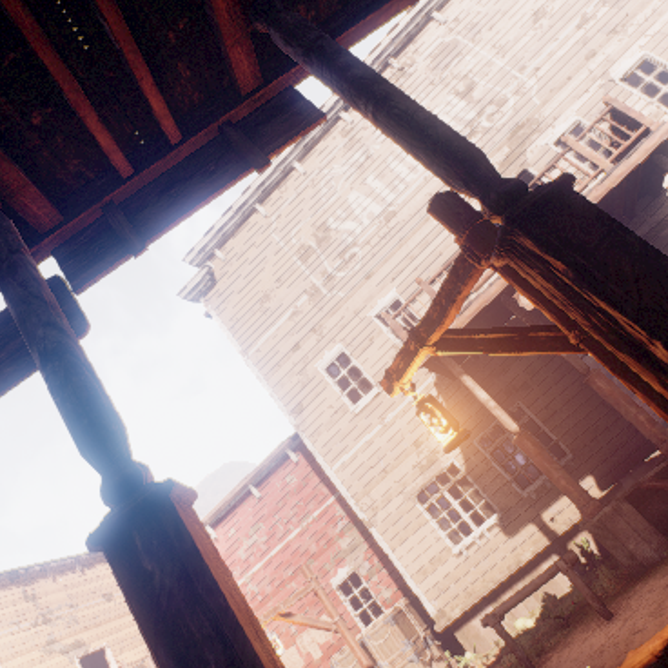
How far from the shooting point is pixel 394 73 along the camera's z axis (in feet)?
53.9

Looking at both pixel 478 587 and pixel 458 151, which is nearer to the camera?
pixel 458 151

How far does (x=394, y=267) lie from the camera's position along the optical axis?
614 inches

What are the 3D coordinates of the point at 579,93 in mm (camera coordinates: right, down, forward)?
(5880, -5885, 14481)

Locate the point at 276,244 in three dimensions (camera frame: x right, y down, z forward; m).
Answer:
(-1.75, -2.71, 17.04)

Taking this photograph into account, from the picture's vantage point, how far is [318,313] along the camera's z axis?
638 inches

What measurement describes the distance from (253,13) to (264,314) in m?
13.8

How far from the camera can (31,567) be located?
2328 cm

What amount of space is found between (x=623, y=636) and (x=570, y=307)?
24.0 ft

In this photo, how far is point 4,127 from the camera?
2.93m

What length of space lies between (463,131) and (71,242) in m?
13.8

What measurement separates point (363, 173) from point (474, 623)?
37.1ft

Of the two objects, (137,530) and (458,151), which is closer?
(137,530)

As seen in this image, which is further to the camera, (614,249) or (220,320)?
(220,320)

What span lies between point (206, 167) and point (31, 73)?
3.78 feet

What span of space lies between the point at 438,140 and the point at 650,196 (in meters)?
12.9

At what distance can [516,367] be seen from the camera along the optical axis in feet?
46.4

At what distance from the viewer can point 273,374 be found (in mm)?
16442

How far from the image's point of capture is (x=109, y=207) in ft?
11.5

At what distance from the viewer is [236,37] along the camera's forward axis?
3.30 metres

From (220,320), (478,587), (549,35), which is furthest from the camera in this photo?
(220,320)

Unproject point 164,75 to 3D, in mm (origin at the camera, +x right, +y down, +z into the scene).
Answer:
(-1050, -1604, 3361)

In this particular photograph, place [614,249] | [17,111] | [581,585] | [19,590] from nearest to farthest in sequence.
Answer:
[614,249] → [17,111] → [581,585] → [19,590]
